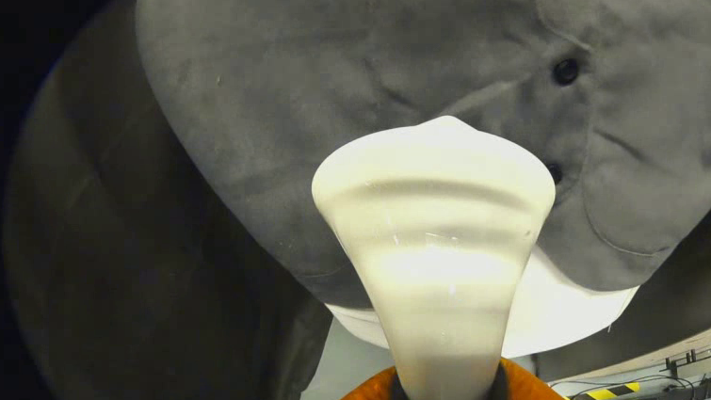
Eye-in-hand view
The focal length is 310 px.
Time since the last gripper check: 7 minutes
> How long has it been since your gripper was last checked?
It has been 7 minutes since the last gripper check.
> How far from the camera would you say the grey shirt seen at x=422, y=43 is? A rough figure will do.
12 cm
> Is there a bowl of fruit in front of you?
No, I can't see a bowl of fruit.
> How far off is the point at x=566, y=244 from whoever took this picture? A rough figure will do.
17 cm
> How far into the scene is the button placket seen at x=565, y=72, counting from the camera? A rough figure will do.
10 cm
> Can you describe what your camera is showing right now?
A pale, translucent piece that flares out towards its far end points into the view from an orange part at the bottom edge. Behind it is grey buttoned clothing with a white layer showing below its hem, and a large dark shape fills the left side. A bit of the room, with some cables and a yellow-and-black striped strip, shows at the lower right.
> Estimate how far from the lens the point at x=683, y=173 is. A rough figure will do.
10 cm
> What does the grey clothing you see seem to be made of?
It seems to be made of woven fabric.
